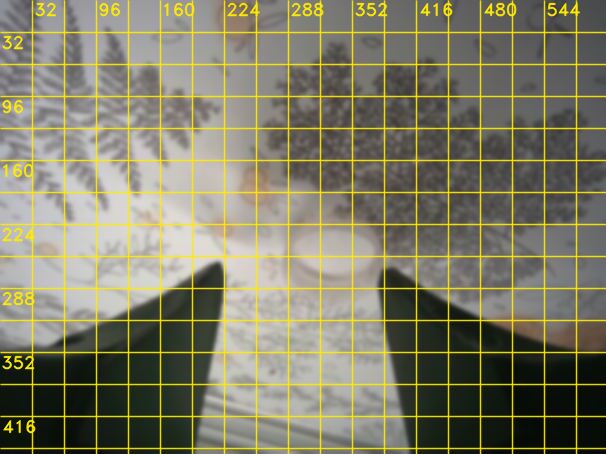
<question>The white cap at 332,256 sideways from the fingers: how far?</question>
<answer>0.014 m to the right</answer>
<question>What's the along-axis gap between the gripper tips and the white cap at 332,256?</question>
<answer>0.011 m</answer>
